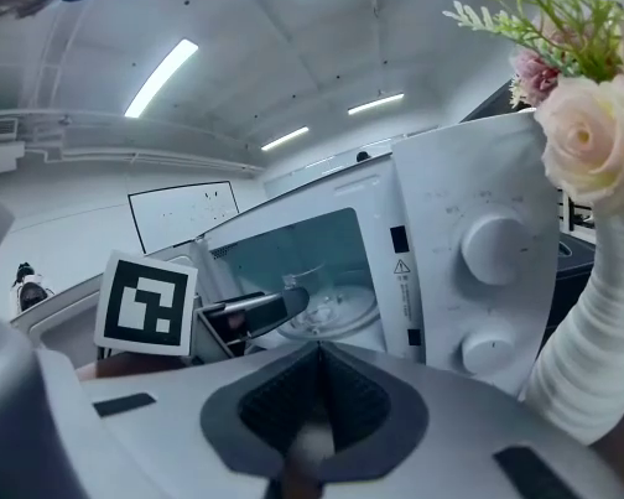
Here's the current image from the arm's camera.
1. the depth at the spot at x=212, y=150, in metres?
3.662 m
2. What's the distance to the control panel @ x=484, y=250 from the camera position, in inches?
3.0 in
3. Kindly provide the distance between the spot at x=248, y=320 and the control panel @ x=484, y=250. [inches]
6.8 in
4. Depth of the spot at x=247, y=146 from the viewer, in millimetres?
4325 mm
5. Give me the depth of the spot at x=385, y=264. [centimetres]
15.8 cm
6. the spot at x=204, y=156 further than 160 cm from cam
yes
